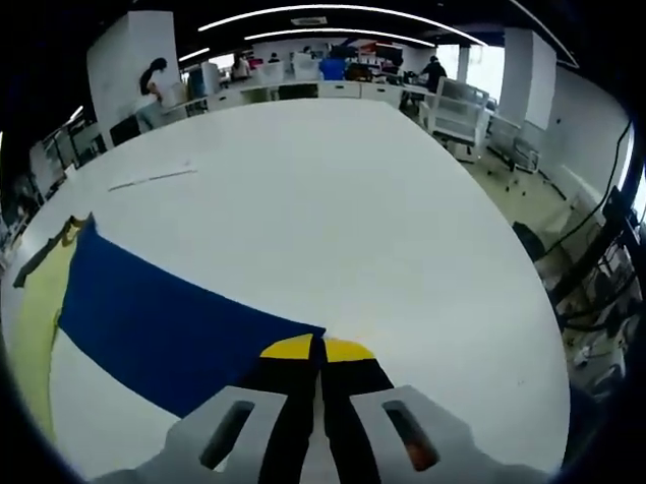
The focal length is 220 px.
- Estimate the distance from the camera to point column 171, row 175. Round it. Reply in plain English.
- Point column 171, row 175 lies at roughly 30 cm from the camera.
- From where this photo was taken, how far away is point column 411, row 89? Round it. Reply in plain English.
- The distance from the camera to point column 411, row 89 is 166 cm.
- Which is closer: point column 183, row 184, point column 283, row 128? Reply in plain English.
- Between point column 183, row 184 and point column 283, row 128, the one more in the foreground is point column 183, row 184.
